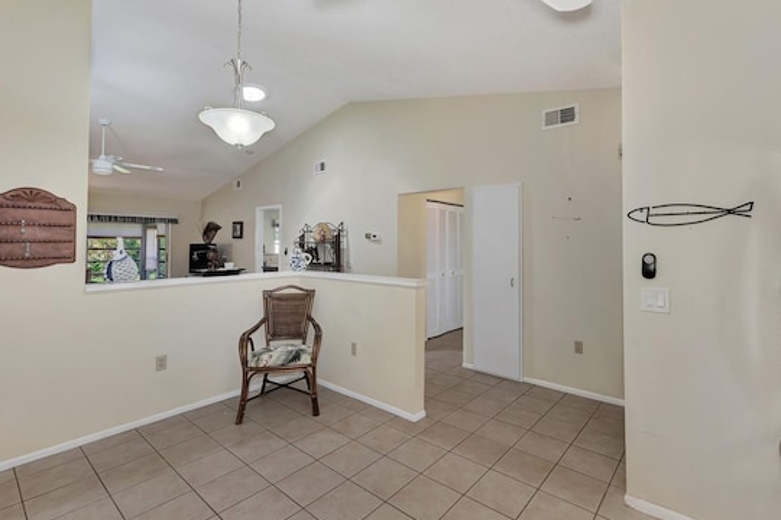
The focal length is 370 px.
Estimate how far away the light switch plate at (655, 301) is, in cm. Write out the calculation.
Opposite edges: (640, 300), (669, 300)
Real span ≈ 14.7 cm
Apparent span = 669 − 640 = 29 px
Distance from the camera = focal length × real span ÷ apparent span = 370 × 14.7 ÷ 29 = 187.6 cm
